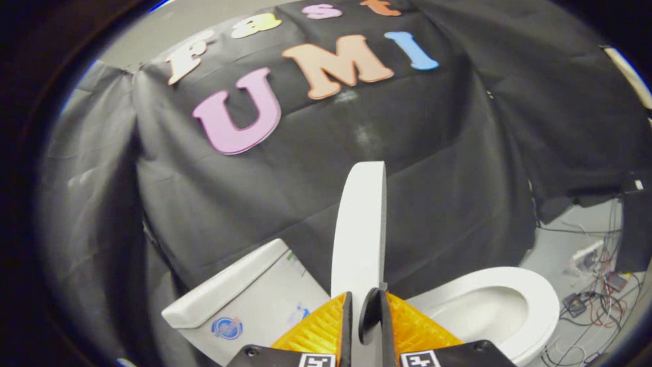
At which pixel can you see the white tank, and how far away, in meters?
[238,298], 0.304 meters

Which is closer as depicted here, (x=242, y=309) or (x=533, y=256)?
(x=242, y=309)

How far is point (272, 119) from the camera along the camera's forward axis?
668 millimetres

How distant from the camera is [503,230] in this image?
0.686 metres

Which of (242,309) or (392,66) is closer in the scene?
(242,309)

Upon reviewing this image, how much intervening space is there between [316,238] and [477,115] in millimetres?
871

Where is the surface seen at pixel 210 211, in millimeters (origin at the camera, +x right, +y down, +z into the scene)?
(-390, 91, 649)

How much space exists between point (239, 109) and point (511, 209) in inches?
45.99

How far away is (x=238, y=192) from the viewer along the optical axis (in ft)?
2.169

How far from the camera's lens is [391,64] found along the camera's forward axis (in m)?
0.704

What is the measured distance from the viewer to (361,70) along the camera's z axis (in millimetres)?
679

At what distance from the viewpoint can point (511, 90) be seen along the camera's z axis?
2.171 ft

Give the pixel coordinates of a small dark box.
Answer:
(575, 304)

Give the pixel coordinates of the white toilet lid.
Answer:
(359,228)

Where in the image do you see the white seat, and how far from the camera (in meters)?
(538, 307), 0.155 meters

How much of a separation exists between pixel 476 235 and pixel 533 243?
0.357 m

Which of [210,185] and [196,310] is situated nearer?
[196,310]

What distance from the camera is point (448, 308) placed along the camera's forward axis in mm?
323

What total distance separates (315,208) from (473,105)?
2.717 feet

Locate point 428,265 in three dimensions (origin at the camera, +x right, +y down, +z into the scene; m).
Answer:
(0.362, 0.335, 0.668)

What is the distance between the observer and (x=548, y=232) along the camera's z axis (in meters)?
0.572

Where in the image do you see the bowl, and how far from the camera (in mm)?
(481, 315), 276 mm
